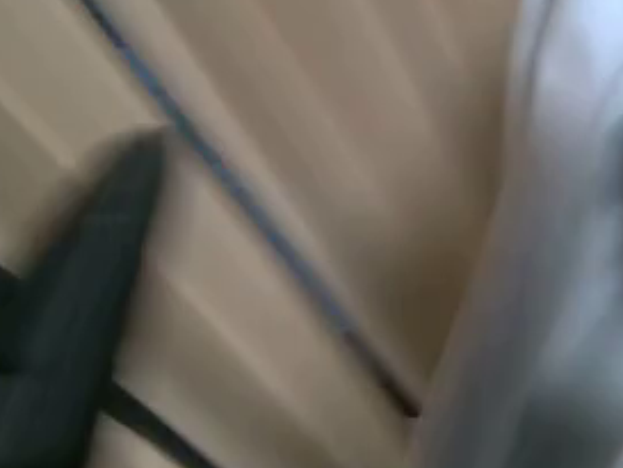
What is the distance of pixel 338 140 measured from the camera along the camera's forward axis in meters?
0.776

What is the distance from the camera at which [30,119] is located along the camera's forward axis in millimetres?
685

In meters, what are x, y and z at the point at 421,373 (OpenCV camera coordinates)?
(0.151, 0.188, 1.034)

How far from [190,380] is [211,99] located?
14.91 inches

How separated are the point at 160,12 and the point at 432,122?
1.072 feet

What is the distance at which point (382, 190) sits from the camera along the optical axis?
0.829 m

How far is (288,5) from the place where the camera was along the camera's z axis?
0.690 metres

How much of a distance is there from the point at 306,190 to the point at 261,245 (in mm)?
75

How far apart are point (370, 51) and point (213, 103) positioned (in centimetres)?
17.1

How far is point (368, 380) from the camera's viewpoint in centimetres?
98.9

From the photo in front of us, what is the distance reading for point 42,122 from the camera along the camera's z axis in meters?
0.685

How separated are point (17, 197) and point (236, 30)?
255mm

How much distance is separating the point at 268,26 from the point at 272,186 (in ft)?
0.545

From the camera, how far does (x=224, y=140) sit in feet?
2.342

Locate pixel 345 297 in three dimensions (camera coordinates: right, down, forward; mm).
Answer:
(42, 74, 904)

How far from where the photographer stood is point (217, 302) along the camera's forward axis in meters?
0.882

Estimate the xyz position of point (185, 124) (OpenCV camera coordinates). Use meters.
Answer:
(-0.116, -0.104, 0.694)

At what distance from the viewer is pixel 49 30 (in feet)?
1.942
